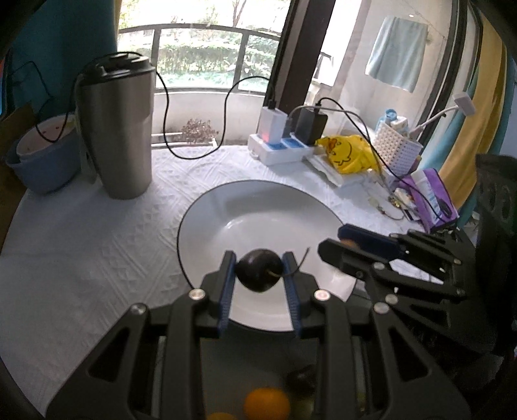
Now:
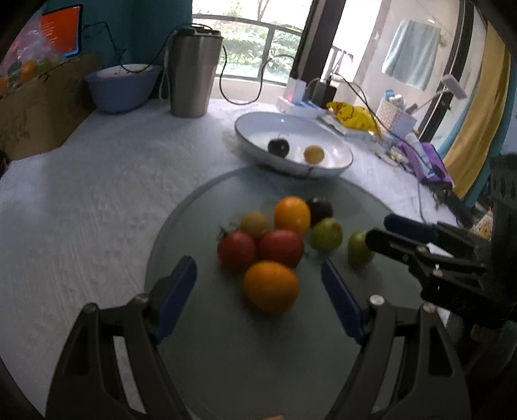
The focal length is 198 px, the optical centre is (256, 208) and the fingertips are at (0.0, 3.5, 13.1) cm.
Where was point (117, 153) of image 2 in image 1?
[48, 283]
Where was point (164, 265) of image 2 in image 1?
out of view
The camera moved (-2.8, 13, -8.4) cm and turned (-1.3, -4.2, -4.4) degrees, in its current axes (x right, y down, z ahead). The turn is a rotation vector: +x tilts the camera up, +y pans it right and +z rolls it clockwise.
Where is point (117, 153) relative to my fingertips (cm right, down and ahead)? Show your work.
Same point in image 1: (48, 283)
Lens distortion: too large to triangulate
Estimated depth ≈ 20.4 cm
Right of the camera ≈ -18.0 cm
Down from the camera ≈ -7.1 cm
From the fingertips = (right, down, depth) − fingertips = (-18.0, -7.1, 20.4) − (0.0, 3.5, 13.1) = (-18.0, -10.6, 7.3) cm
Would closing now pinch that exact spot? no
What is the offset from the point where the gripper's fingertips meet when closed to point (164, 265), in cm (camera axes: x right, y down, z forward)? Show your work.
Same point in image 1: out of view, so can't triangulate
Estimated depth ≈ 13.2 cm
Right of the camera ≈ -6.8 cm
Down from the camera ≈ 4.2 cm
From the fingertips = (right, down, depth) − fingertips = (-6.8, 4.2, 13.2) − (0.0, 3.5, 13.1) = (-6.8, 0.7, 0.1) cm
Would closing now pinch that exact spot? no
